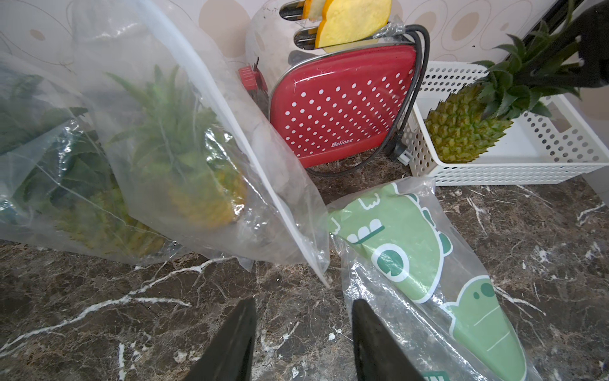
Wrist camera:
The emptied zip-top bag near [405, 243] is on the left or the right of the end effector?
The answer is right.

How far forward, along the gripper's axis, is the emptied zip-top bag near [405, 243] from the tips of the jaws?
Roughly 138 mm ahead of the tips.

